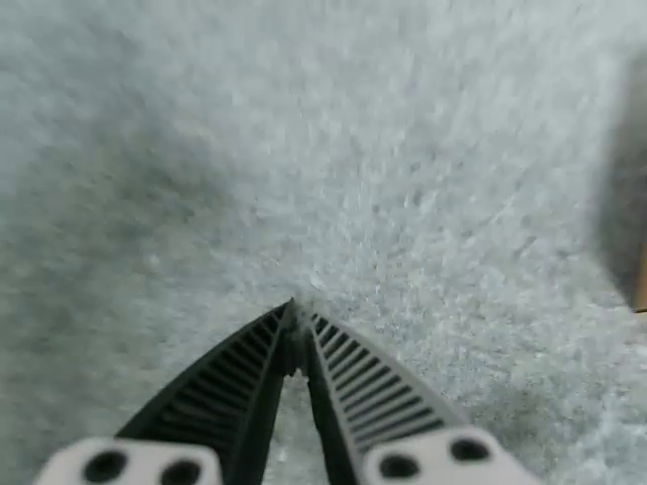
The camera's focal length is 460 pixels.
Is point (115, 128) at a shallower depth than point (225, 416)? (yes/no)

no

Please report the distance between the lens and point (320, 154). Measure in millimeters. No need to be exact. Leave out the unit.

269

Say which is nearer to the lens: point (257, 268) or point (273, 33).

point (257, 268)

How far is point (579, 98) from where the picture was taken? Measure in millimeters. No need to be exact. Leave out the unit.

285

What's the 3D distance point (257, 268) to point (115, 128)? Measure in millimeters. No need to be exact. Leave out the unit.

120

